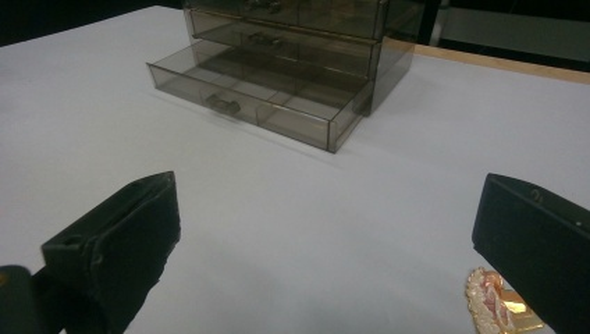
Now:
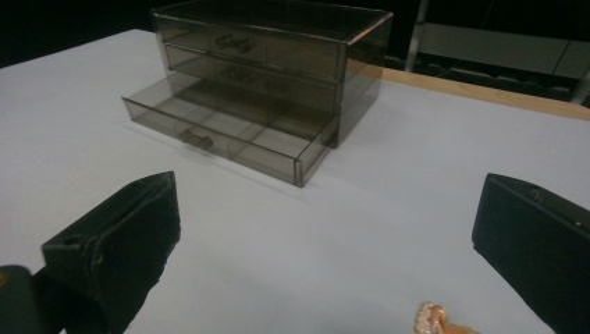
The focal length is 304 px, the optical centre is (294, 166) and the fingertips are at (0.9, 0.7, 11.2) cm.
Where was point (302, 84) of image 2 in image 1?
[336, 46]
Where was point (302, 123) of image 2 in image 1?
[333, 90]
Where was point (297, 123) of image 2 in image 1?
[327, 90]
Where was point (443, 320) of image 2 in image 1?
[499, 286]
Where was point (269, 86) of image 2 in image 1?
[299, 51]
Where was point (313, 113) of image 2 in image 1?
[346, 79]
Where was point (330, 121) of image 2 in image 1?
[364, 87]
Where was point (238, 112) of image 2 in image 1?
[265, 80]
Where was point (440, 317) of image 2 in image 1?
[495, 283]
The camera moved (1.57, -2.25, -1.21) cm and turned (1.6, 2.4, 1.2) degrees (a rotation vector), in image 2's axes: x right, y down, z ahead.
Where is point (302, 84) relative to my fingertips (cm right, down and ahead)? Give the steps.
Match in image 1: (336, 46)
Lens distortion: small
Without the rotation = (336, 46) rotated by (-1.6, -2.4, -1.2) degrees = (320, 56)
Parallax in y = 56 - 84 = -28 px
Pixels from centre = 56 - 166 = -110 px
Depth = (focal length × move down - pixels from centre × move ahead) / parallax = (304 × (-2.25) - (-110) × (-1.21)) / (-28) = (-684 - 133.1) / (-28) = -817.1 / (-28) = 29.2 cm
Right of the camera = (x - centre x) × depth / focal length = (302 - 294) × 29.2 / 304 = 0.8 cm
Down from the camera = (y - centre y) × depth / focal length = (84 - 166) × 29.2 / 304 = -7.9 cm
From the fingertips = (right, down, depth) - fingertips = (0.8, -7.9, 29.2) - (0.9, 0.7, 11.2) = (-0.1, -8.6, 18.0) cm
Between the fingers? no
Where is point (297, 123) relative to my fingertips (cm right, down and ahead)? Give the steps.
Match in image 1: (327, 90)
Lens distortion: small
Without the rotation = (327, 90) rotated by (-1.6, -2.4, -1.2) degrees = (313, 99)
Parallax in y = 99 - 123 = -24 px
Pixels from centre = 99 - 166 = -67 px
Depth = (focal length × move down - pixels from centre × move ahead) / parallax = (304 × (-2.25) - (-67) × (-1.21)) / (-24) = (-684 - 81.07) / (-24) = -765.07 / (-24) = 31.9 cm
Right of the camera = (x - centre x) × depth / focal length = (297 - 294) × 31.9 / 304 = 0.3 cm
Down from the camera = (y - centre y) × depth / focal length = (123 - 166) × 31.9 / 304 = -4.5 cm
From the fingertips = (right, down, depth) - fingertips = (0.3, -4.5, 31.9) - (0.9, 0.7, 11.2) = (-0.6, -5.2, 20.7) cm
Between the fingers? no
